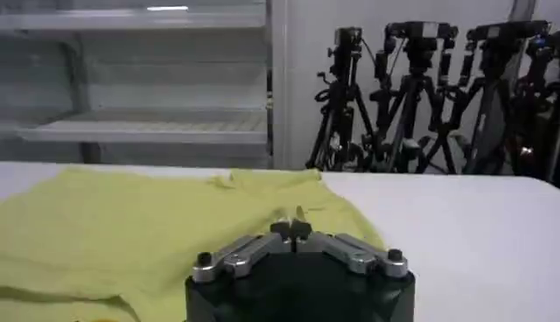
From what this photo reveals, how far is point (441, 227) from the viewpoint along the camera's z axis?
0.35 m

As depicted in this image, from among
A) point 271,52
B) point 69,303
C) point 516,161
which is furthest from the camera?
point 516,161

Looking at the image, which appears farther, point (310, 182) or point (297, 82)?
point (297, 82)

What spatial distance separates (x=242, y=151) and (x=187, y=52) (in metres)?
0.49

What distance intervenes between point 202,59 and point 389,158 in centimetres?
88.5

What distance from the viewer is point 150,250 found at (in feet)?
1.02

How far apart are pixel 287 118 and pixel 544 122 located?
102.4 centimetres

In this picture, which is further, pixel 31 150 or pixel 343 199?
pixel 31 150

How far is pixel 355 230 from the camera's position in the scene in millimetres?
344

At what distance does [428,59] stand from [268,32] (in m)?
0.59

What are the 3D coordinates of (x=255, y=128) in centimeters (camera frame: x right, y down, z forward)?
(-10.2, -13.7, 104.5)

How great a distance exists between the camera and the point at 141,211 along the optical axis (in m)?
0.39

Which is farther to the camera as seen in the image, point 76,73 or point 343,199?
point 76,73

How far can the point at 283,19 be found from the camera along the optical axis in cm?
126.1

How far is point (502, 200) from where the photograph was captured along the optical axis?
16.44 inches

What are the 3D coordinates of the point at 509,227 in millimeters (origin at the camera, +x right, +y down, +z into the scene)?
(281, 75, 356)

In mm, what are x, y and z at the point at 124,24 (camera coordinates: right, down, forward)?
(-485, -432, 876)

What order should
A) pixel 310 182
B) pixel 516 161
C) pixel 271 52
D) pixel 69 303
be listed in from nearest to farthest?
1. pixel 69 303
2. pixel 310 182
3. pixel 271 52
4. pixel 516 161

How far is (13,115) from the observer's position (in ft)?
3.39

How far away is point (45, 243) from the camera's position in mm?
322

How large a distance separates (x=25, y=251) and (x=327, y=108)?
0.97 metres

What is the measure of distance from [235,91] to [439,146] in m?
0.91

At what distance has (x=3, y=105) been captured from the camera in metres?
1.00
